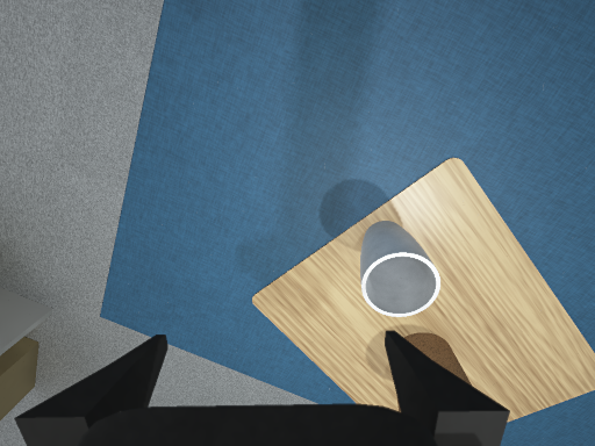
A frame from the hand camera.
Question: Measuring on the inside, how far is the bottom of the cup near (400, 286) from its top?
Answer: about 0.089 meters

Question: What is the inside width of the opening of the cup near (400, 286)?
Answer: about 0.061 meters

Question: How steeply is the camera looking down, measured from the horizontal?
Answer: about 66 degrees

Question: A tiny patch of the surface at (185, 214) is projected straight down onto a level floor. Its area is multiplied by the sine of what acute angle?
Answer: about 90 degrees

